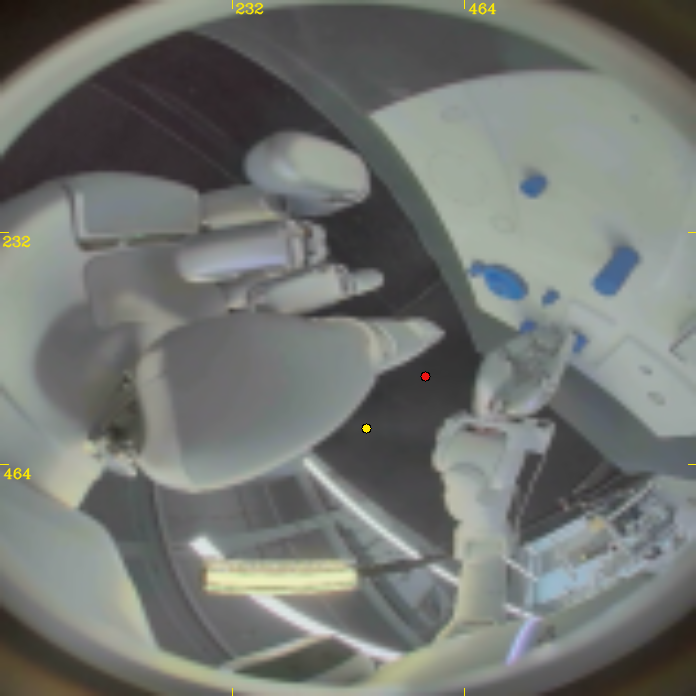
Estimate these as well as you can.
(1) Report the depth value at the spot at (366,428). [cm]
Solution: About 107.5 cm.
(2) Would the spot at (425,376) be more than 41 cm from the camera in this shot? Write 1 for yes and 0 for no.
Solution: 1
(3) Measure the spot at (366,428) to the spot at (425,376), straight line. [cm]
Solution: That's roughly 41.3 cm.
